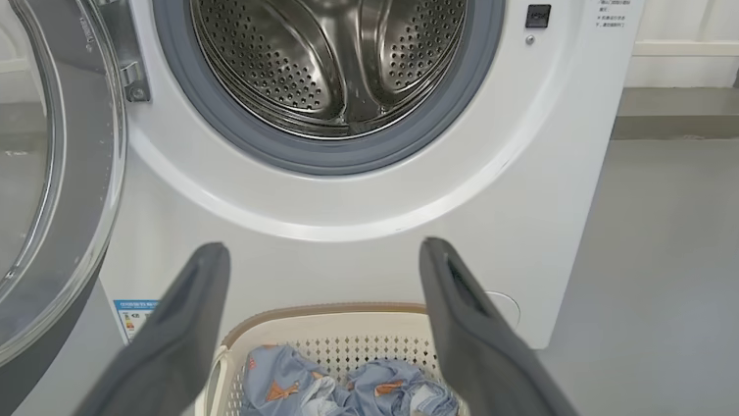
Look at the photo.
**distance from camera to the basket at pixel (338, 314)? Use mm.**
600 millimeters

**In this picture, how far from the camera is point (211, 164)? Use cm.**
52.4 centimeters

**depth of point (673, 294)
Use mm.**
824 millimeters

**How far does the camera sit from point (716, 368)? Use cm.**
69.8 centimeters

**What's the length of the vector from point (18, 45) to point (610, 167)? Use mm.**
1225 millimeters

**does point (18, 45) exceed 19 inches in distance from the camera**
no

